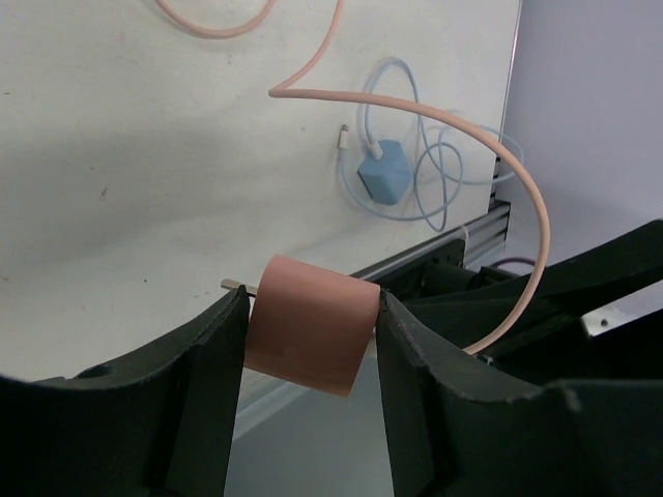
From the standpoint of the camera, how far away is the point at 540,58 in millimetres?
601

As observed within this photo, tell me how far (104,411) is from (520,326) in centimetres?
17.3

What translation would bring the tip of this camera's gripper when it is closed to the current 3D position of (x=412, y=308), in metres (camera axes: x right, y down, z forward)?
(0.042, 0.007, 0.026)

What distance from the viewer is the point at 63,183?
0.638ft

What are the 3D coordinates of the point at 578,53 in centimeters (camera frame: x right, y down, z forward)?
(35.2, -28.0, 56.7)

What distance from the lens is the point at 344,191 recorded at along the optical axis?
13.95 inches

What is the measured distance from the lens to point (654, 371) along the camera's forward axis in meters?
0.165

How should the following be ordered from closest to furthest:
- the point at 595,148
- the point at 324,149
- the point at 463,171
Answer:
the point at 324,149, the point at 463,171, the point at 595,148

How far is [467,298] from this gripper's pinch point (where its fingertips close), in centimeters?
6.9

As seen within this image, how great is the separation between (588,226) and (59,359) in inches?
26.89

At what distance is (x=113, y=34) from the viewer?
19.4 centimetres

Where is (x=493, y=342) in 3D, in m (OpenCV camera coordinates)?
(0.077, 0.043, 0.189)

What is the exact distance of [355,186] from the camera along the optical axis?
1.198 feet

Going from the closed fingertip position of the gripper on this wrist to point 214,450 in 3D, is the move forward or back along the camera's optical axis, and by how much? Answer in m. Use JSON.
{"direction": "back", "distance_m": 0.049}

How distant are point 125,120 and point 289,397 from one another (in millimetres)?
265

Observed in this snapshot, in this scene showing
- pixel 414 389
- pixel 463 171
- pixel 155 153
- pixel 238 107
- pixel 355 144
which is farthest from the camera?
pixel 463 171

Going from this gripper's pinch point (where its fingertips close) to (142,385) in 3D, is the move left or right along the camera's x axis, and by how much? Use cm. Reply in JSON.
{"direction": "left", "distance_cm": 2.3}

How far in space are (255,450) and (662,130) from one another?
2.065ft

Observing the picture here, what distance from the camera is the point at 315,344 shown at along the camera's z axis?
140 mm

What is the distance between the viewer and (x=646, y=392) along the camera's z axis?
0.112ft

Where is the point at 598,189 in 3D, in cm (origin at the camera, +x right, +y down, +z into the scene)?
(39.8, -9.1, 59.6)

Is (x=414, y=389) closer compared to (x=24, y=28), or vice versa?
(x=414, y=389)

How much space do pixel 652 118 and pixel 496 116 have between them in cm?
19.7

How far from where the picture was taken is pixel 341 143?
0.332m

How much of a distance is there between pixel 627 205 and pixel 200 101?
60.8 centimetres

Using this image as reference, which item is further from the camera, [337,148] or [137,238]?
[337,148]

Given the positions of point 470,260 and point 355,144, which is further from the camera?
point 470,260
